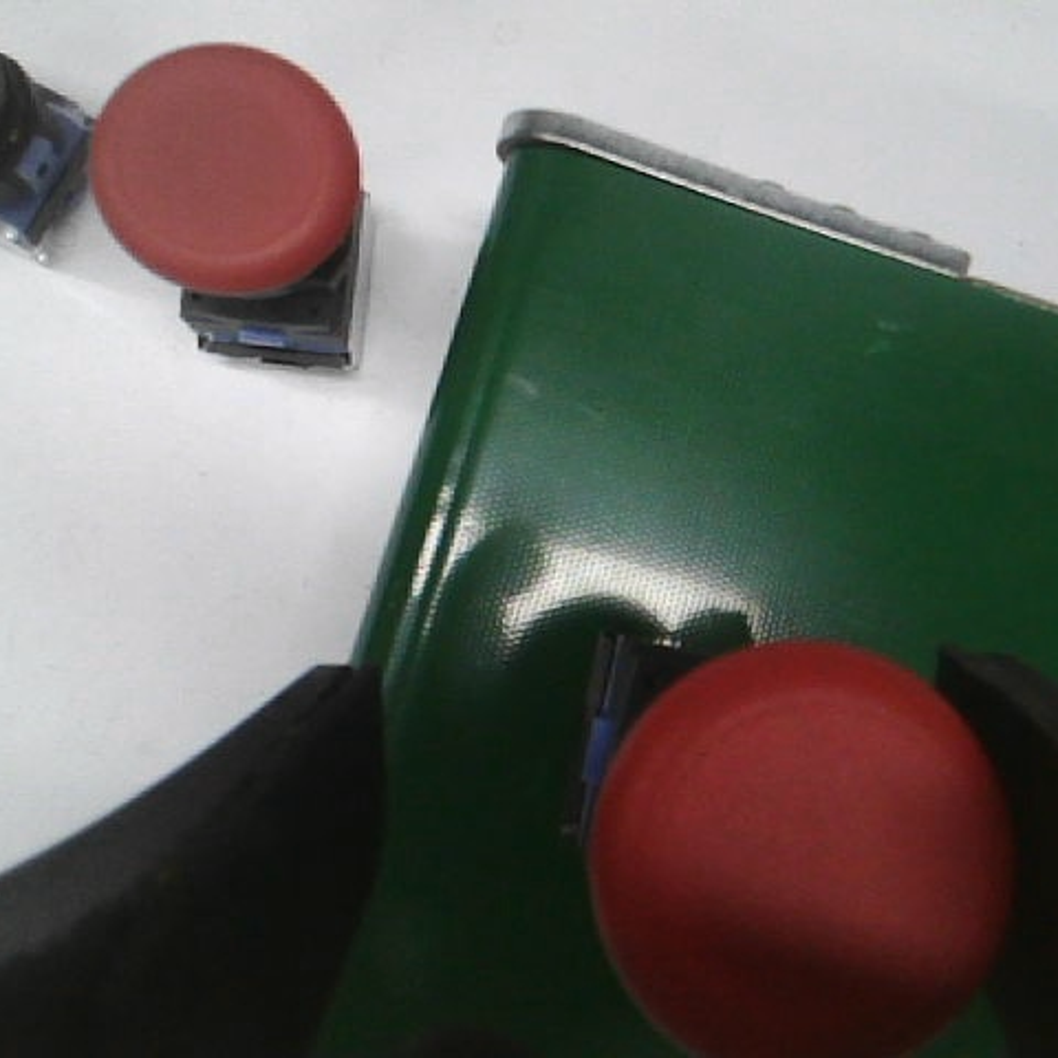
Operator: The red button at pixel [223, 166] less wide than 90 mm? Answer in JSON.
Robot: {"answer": true}
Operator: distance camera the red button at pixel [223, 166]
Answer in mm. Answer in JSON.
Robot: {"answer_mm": 161}
